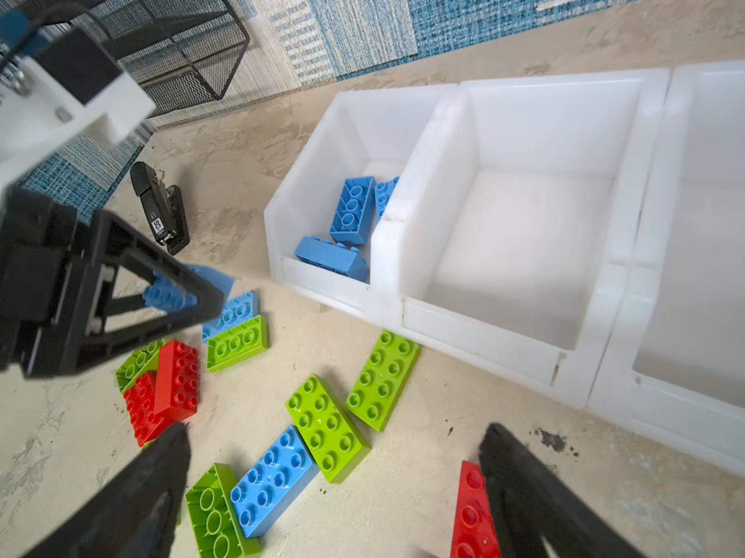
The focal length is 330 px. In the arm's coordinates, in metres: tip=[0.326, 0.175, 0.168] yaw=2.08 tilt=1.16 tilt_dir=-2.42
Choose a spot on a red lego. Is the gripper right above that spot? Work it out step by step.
Red lego: at (474, 528)
Where the gripper would land: (438, 489)
Error right in the picture ~ 0.019 m
Error up in the picture ~ -0.017 m
Picture right, in the arm's axes = (cos(yaw), sin(yaw)) = (cos(2.08), sin(2.08)) = (-0.487, 0.873)
Picture up, in the arm's axes = (-sin(yaw), cos(yaw)) = (-0.873, -0.487)
Move = error right * picture right + error up * picture up = 0.019 * (-0.487, 0.873) + (-0.017) * (-0.873, -0.487) = (0.006, 0.025) m
Goal = tip + move = (0.326, 0.175) + (0.006, 0.025) = (0.332, 0.200) m
Length of the move = sqrt(0.006**2 + 0.025**2) = 0.026 m
Lined up (within 0.02 m)? 0.026 >= 0.02, so no
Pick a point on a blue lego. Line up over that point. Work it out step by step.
Blue lego: at (267, 489)
Where the gripper would land: (438, 489)
Error right in the picture ~ -0.114 m
Error up in the picture ~ 0.003 m
Picture right, in the arm's axes = (cos(yaw), sin(yaw)) = (cos(2.08), sin(2.08)) = (-0.487, 0.873)
Picture up, in the arm's axes = (-sin(yaw), cos(yaw)) = (-0.873, -0.487)
Move = error right * picture right + error up * picture up = -0.114 * (-0.487, 0.873) + 0.003 * (-0.873, -0.487) = (0.053, -0.101) m
Goal = tip + move = (0.326, 0.175) + (0.053, -0.101) = (0.379, 0.074) m
Length of the move = sqrt(0.053**2 + (-0.101)**2) = 0.114 m
Already lined up (within 0.02 m)? 0.114 >= 0.02, so no
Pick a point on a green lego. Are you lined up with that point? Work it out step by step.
Green lego: at (339, 448)
Where the gripper would land: (438, 489)
Error right in the picture ~ -0.056 m
Error up in the picture ~ 0.022 m
Picture right, in the arm's axes = (cos(yaw), sin(yaw)) = (cos(2.08), sin(2.08)) = (-0.487, 0.873)
Picture up, in the arm's axes = (-sin(yaw), cos(yaw)) = (-0.873, -0.487)
Move = error right * picture right + error up * picture up = -0.056 * (-0.487, 0.873) + 0.022 * (-0.873, -0.487) = (0.008, -0.060) m
Goal = tip + move = (0.326, 0.175) + (0.008, -0.060) = (0.334, 0.115) m
Length of the move = sqrt(0.008**2 + (-0.060)**2) = 0.061 m
Lined up (within 0.02 m)? 0.061 >= 0.02, so no
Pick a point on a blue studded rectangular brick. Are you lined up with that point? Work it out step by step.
Blue studded rectangular brick: at (336, 258)
Where the gripper would land: (438, 489)
Error right in the picture ~ -0.048 m
Error up in the picture ~ 0.155 m
Picture right, in the arm's axes = (cos(yaw), sin(yaw)) = (cos(2.08), sin(2.08)) = (-0.487, 0.873)
Picture up, in the arm's axes = (-sin(yaw), cos(yaw)) = (-0.873, -0.487)
Move = error right * picture right + error up * picture up = -0.048 * (-0.487, 0.873) + 0.155 * (-0.873, -0.487) = (-0.112, -0.117) m
Goal = tip + move = (0.326, 0.175) + (-0.112, -0.117) = (0.214, 0.058) m
Length of the move = sqrt((-0.112)**2 + (-0.117)**2) = 0.162 m
Lined up (within 0.02 m)? 0.162 >= 0.02, so no
